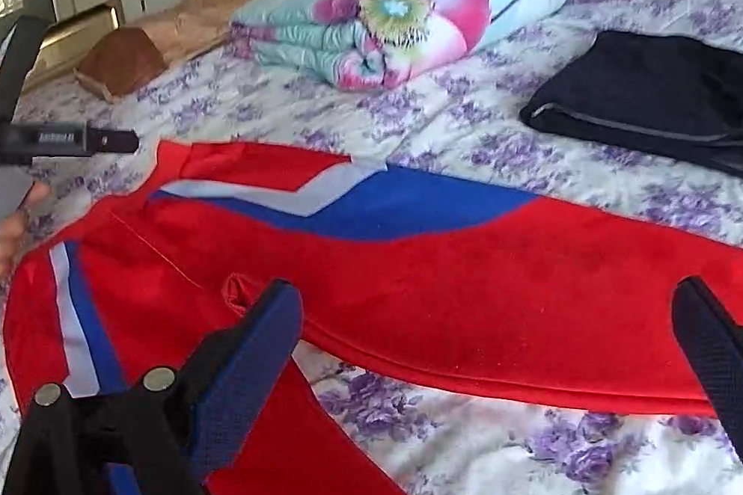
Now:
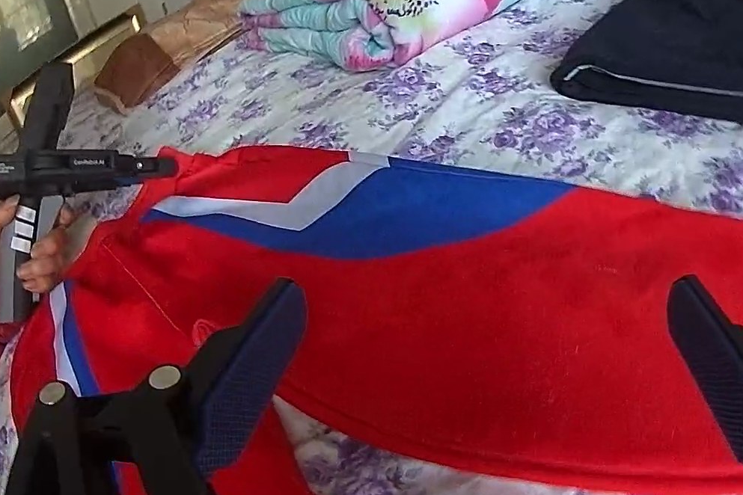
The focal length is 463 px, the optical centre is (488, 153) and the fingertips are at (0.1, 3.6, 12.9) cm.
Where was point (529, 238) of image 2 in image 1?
[503, 231]
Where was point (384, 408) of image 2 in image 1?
[391, 347]
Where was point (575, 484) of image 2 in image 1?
[546, 401]
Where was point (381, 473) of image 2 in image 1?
[387, 402]
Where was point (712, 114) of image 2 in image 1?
[652, 151]
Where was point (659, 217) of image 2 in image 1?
[607, 222]
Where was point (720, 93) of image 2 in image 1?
[660, 135]
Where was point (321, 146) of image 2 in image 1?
[322, 150]
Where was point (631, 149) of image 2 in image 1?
[584, 173]
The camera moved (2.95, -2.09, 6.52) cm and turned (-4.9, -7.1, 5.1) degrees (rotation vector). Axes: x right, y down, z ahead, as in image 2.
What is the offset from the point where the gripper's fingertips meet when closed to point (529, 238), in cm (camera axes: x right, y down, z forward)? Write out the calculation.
In image 1: (503, 231)
Lens distortion: small
With the camera's turn undone = (503, 231) rotated by (4.9, 7.1, -5.1) degrees = (566, 187)
Shift in y = 187 − 238 = -51 px
Pixels from centre = 187 − 153 = 34 px
Depth = (focal length × move down − pixels from centre × move ahead) / shift = (463 × (-2.09) − 34 × 6.52) / (-51) = (-967.67 − 221.68) / (-51) = -1189.35 / (-51) = 23.3 cm
Right of the camera = (x − centre x) × depth / focal length = (529 − 488) × 23.3 / 463 = 2.1 cm
Down from the camera = (y − centre y) × depth / focal length = (238 − 153) × 23.3 / 463 = 4.3 cm
Offset = (right, down, depth) − fingertips = (2.1, 4.3, 23.3) − (0.1, 3.6, 12.9) = (2.0, 0.7, 10.4) cm
Would the fingertips close on that exact spot? no
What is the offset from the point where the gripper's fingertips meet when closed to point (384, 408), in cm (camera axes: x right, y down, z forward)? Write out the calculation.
In image 1: (391, 347)
Lens distortion: too large to triangulate
Depth ≈ 16.6 cm
Right of the camera ≈ -4.3 cm
Down from the camera ≈ 10.5 cm
Offset = (right, down, depth) − fingertips = (-4.3, 10.5, 16.6) − (0.1, 3.6, 12.9) = (-4.4, 6.9, 3.7) cm
Would the fingertips close on that exact spot? no
